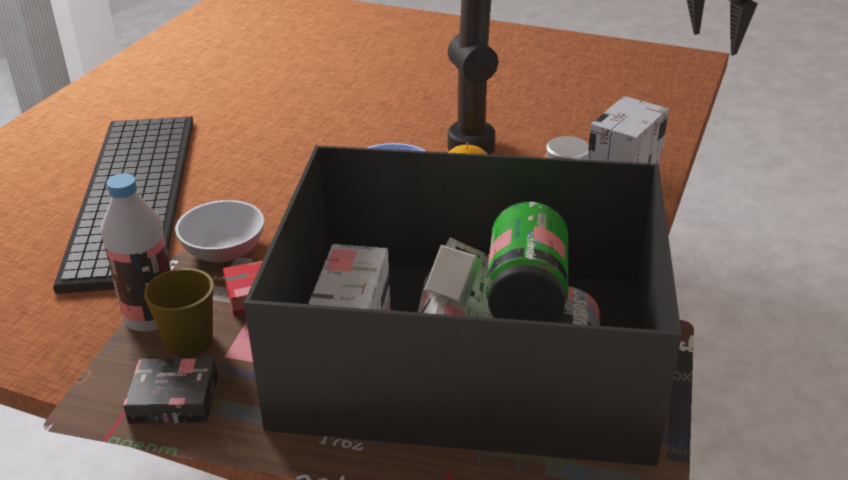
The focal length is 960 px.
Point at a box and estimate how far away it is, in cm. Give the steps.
Position in the image: (171, 391)
Edges: (128, 391), (214, 390)
Apparent span = √((214 − 128)² + (391 − 390)²) = 86 px
Actual span ≈ 8.8 cm
Distance = focal length × actual span ÷ apparent span = 960 × 8.8 ÷ 86 = 98.2 cm
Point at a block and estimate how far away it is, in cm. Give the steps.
Position in the image: (453, 275)
Edges: (445, 297), (461, 252)
Apparent span = √((461 − 445)² + (297 − 252)²) = 48 px
Actual span ≈ 5.1 cm
Distance = focal length × actual span ÷ apparent span = 960 × 5.1 ÷ 48 = 102.0 cm
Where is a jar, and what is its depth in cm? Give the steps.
Position in the image: (528, 264)
Edges: (489, 258), (567, 264)
Apparent span = √((567 − 489)² + (264 − 258)²) = 78 px
Actual span ≈ 8.0 cm
Distance = focal length × actual span ÷ apparent span = 960 × 8.0 ÷ 78 = 98.5 cm
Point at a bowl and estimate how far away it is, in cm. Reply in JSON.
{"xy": [220, 230], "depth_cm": 127.8}
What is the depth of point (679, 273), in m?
2.42
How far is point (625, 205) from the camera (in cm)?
112.2
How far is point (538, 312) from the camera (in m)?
0.97
